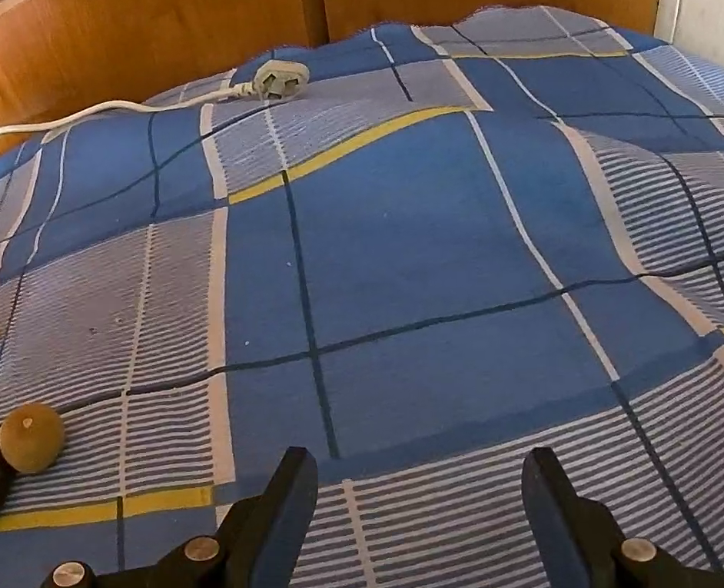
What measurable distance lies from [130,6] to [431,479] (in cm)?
43.3

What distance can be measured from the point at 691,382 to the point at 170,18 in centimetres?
45.1

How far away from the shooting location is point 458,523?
0.381 feet

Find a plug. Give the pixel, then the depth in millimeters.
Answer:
(274, 82), 291 millimeters

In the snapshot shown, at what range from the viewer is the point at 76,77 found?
35.4cm

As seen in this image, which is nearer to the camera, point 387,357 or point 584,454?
point 584,454

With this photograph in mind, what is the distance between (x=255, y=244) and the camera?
0.682 ft

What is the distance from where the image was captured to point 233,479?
0.440ft

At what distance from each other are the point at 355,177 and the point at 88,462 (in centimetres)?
16.6

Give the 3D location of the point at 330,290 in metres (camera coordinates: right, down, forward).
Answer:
(-0.012, -0.002, 0.183)

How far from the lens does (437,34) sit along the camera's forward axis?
370mm

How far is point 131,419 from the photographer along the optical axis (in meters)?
0.154

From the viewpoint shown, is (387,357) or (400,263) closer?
(387,357)

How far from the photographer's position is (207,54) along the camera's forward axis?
37.8 centimetres

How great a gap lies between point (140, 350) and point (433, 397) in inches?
4.62

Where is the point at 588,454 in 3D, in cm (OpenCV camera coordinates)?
(6.7, 4.7, 12.3)

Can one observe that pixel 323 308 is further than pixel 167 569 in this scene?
Yes

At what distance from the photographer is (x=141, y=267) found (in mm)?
212
